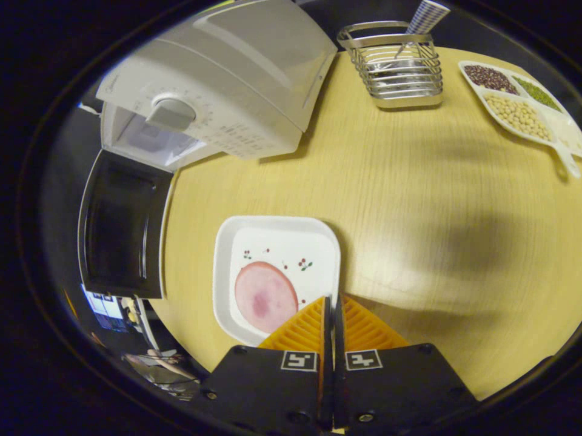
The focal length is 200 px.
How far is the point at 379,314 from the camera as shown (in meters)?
0.130

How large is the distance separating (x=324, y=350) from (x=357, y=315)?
40mm

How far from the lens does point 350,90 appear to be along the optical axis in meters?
0.195

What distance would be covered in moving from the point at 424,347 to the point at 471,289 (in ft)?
0.290

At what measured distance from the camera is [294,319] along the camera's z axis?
110 millimetres

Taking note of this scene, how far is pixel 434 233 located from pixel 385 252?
43 mm

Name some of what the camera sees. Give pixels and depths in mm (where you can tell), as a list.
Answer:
- wire basket [406,67]
- microwave [228,85]
- square white plate [294,247]: 182 mm

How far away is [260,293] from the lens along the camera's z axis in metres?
0.191

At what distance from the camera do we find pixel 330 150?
19.1cm

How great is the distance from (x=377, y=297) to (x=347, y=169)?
134 mm

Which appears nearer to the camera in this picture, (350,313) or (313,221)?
(350,313)

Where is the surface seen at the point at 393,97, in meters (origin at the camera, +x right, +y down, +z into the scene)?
(0.093, -0.138, 0.137)

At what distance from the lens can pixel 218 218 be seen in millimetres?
279

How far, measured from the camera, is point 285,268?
183mm

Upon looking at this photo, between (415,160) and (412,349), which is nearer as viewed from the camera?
(412,349)

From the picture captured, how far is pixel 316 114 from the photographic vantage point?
0.213 metres

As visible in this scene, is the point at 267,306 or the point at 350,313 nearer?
the point at 350,313

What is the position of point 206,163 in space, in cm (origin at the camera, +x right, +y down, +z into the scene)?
(-17.1, -12.0, 34.9)
